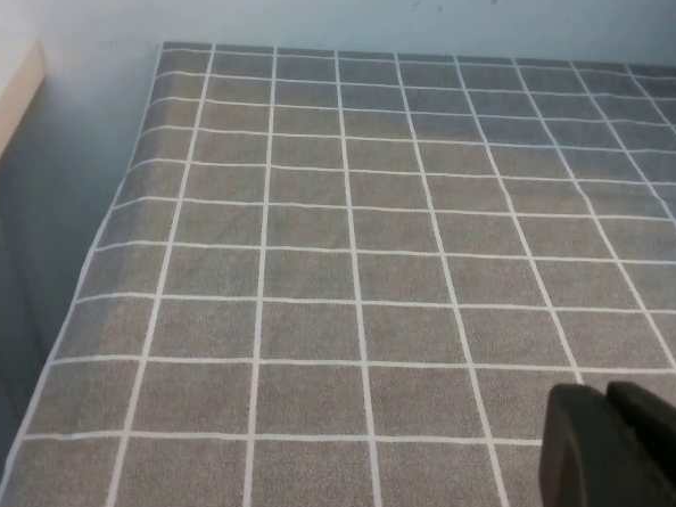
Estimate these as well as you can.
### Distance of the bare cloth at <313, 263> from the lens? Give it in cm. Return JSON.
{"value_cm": 37}

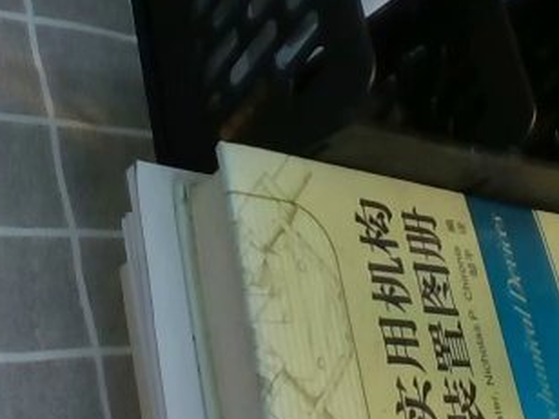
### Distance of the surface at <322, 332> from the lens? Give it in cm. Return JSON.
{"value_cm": 32}

